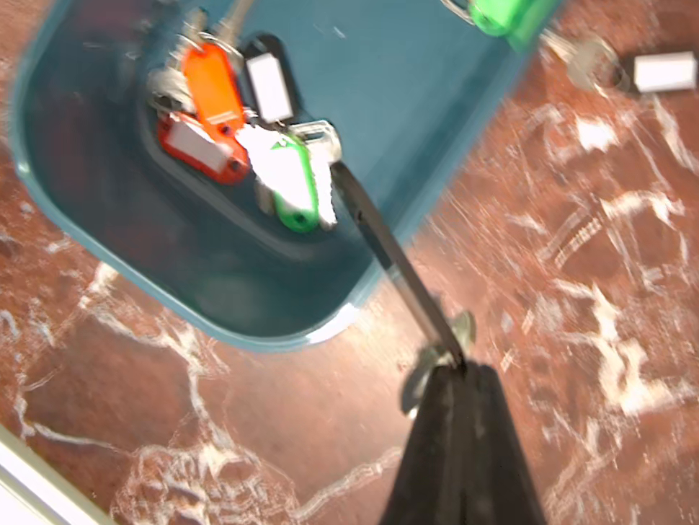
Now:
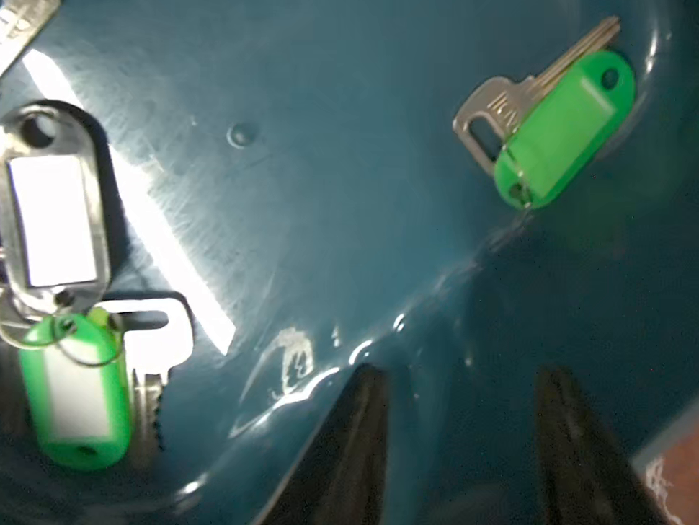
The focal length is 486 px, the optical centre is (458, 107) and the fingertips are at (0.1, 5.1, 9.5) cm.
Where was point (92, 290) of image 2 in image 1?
[289, 122]
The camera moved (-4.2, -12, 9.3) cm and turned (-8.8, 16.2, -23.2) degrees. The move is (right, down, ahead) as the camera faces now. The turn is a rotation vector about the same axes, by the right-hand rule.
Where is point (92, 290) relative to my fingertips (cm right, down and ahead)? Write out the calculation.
Match in image 1: (289, 122)
Lens distortion: small
Corrected for the turn = (289, 122) rotated by (8.8, -16.2, 23.2) degrees = (138, -66)
Parallax in y = -66 - 290 = -356 px
Pixels from centre = -66 - 107 = -173 px
Depth = (focal length · move down - pixels from centre · move ahead) / parallax = (486 · (-12) - (-173) · 9.3) / (-356) = (-5832 - (-1608.9)) / (-356) = -4223.1 / (-356) = 11.9 cm
Right of the camera ≈ -9.0 cm
Down from the camera ≈ 4.2 cm
From the fingertips = (right, down, depth) - fingertips = (-9.0, 4.2, 11.9) - (0.1, 5.1, 9.5) = (-9.1, -0.9, 2.4) cm
If I closed now, would that point be between the fingertips? no
